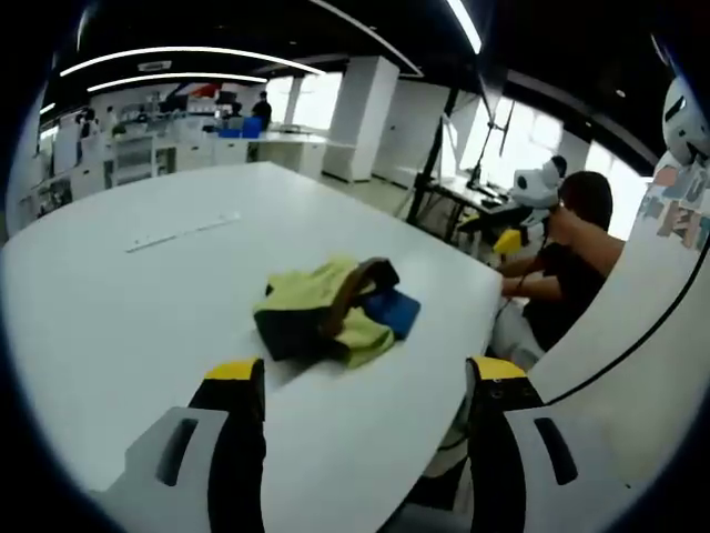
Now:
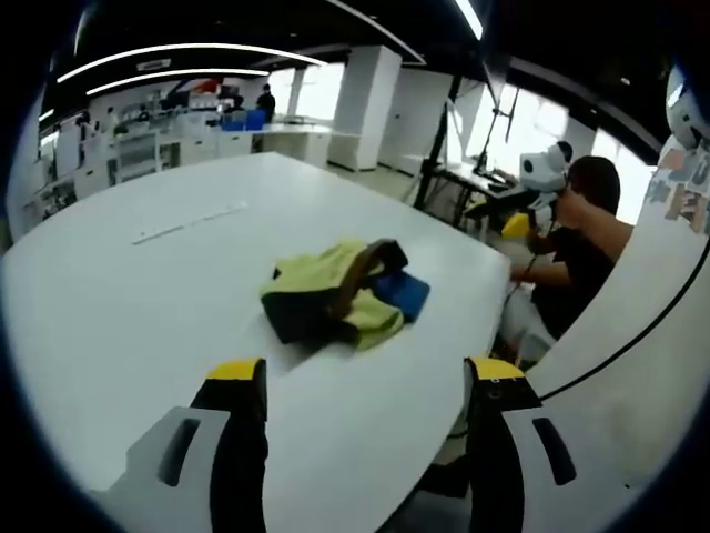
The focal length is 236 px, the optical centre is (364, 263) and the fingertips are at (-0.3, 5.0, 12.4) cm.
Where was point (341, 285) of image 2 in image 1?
[332, 305]
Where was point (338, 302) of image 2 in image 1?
[329, 321]
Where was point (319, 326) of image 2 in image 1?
[311, 344]
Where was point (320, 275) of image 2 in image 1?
[311, 294]
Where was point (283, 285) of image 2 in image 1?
[275, 303]
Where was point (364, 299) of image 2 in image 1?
[355, 318]
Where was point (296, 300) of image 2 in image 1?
[288, 318]
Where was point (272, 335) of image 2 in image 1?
[264, 352]
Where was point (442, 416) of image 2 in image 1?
[432, 429]
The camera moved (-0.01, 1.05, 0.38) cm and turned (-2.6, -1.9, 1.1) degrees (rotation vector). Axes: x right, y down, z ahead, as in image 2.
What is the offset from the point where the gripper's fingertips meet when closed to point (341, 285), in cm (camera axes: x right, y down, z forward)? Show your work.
In image 1: (332, 305)
Lens distortion: small
With the camera's turn undone = (332, 305) rotated by (2.6, 1.9, -1.1) degrees = (341, 294)
Parallax in y = 294 - 285 = 9 px, too small to triangulate
Estimated depth ~ 28.0 cm
Right of the camera = (x - centre x) * depth / focal length = (341 - 364) * 28.0 / 236 = -2.7 cm
Down from the camera = (y - centre y) * depth / focal length = (285 - 263) * 28.0 / 236 = 2.6 cm
Offset = (right, down, depth) - fingertips = (-2.7, 2.6, 28.0) - (-0.3, 5.0, 12.4) = (-2.4, -2.4, 15.6) cm
Between the fingers? no
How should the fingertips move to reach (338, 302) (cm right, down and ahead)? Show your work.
In image 1: (329, 321)
Lens distortion: small
With the camera's turn undone = (329, 321) rotated by (2.6, 1.9, -1.1) degrees = (338, 310)
Parallax in y = 310 - 302 = 8 px, too small to triangulate
Estimated depth ~ 26.6 cm
Right of the camera = (x - centre x) * depth / focal length = (338 - 364) * 26.6 / 236 = -2.9 cm
Down from the camera = (y - centre y) * depth / focal length = (302 - 263) * 26.6 / 236 = 4.4 cm
Offset = (right, down, depth) - fingertips = (-2.9, 4.4, 26.6) - (-0.3, 5.0, 12.4) = (-2.6, -0.6, 14.2) cm
Between the fingers? no
